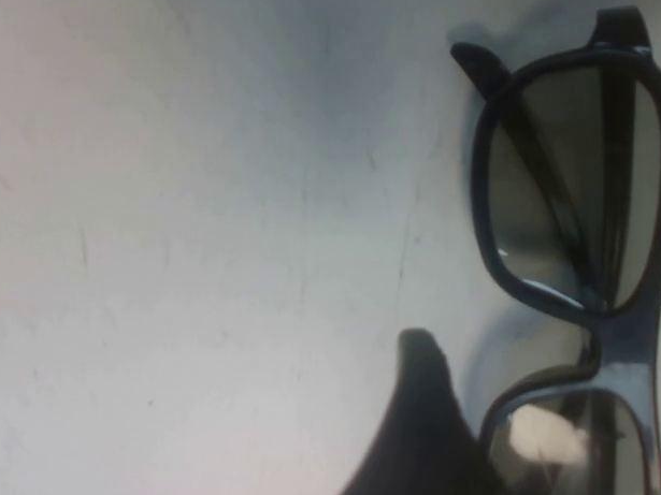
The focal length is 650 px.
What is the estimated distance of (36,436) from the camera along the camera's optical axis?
0.580ft

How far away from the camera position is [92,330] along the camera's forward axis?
6.81 inches

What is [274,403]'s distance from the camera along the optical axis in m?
0.185

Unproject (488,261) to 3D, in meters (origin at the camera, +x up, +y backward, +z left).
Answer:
(-0.004, -0.175, -0.042)

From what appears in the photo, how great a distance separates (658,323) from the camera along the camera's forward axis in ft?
0.580

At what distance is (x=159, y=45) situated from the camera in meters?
0.162

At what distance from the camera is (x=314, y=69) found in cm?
16.8

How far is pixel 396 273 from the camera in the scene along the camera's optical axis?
0.182 meters

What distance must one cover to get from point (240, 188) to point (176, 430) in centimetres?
7.0

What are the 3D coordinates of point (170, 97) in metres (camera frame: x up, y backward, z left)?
(0.038, -0.164, 0.040)

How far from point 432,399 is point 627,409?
0.052m

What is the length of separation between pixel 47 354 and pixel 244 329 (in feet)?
0.170

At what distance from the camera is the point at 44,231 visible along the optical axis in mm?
166

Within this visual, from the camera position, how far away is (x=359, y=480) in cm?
19.4

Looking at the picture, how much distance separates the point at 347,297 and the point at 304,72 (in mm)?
62

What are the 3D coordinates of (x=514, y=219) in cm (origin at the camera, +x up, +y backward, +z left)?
(0.7, -17.2, -4.8)

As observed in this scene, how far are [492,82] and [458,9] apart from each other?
0.020 meters

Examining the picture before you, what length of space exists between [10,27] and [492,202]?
0.126 metres
